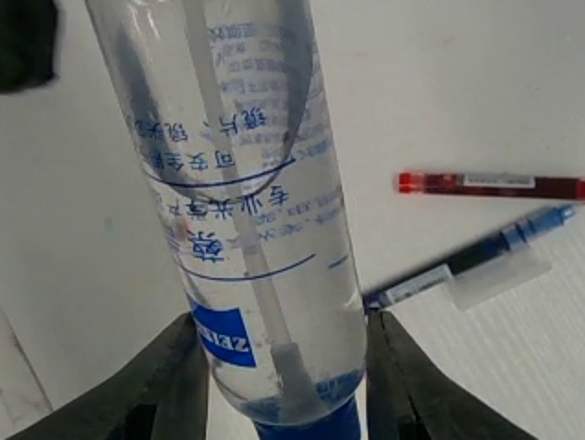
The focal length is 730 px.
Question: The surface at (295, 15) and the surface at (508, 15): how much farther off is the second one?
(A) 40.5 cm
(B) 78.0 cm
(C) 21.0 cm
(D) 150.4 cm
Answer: C

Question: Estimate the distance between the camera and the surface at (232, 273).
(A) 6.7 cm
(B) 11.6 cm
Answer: B

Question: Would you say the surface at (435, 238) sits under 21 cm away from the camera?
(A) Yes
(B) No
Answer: B

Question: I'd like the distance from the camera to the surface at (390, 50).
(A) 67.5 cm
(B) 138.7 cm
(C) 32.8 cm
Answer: C

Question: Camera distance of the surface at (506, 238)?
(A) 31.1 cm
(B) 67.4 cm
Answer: A

